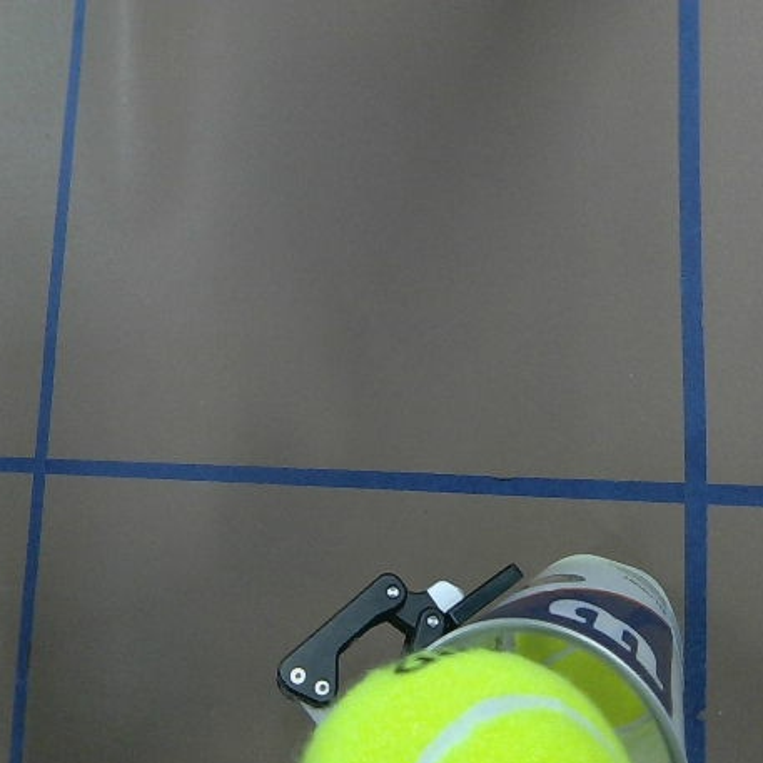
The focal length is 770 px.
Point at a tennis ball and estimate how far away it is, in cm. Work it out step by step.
Location: (480, 725)
Opposite edges: (319, 725), (610, 725)
Size in pixels = 610 - 319 = 291 px
True size ≈ 4.4 cm
Depth = focal length × true size / size in pixels = 770 × 4.4 / 291 = 11.6 cm
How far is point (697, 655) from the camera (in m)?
0.36
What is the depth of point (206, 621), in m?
0.45
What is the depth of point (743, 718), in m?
0.35
